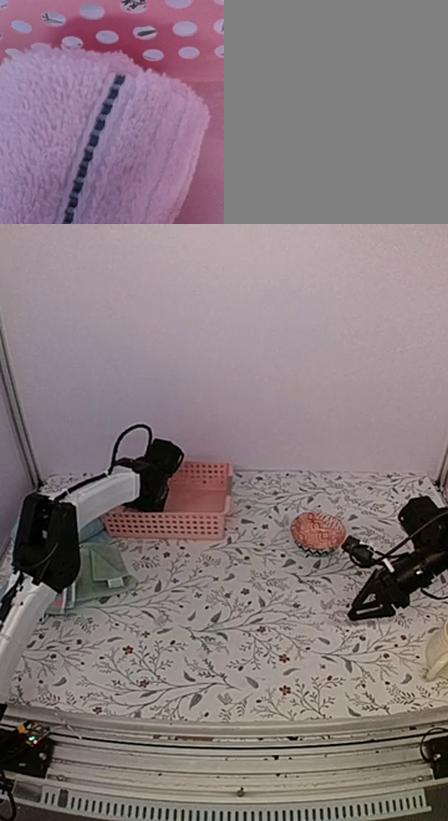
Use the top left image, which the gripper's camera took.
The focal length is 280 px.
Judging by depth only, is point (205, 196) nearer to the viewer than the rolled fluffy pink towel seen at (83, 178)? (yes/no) No
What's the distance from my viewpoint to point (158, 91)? About 5.8 cm
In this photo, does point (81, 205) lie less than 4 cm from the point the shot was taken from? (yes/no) No
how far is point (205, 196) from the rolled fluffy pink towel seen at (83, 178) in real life About 7.4 cm
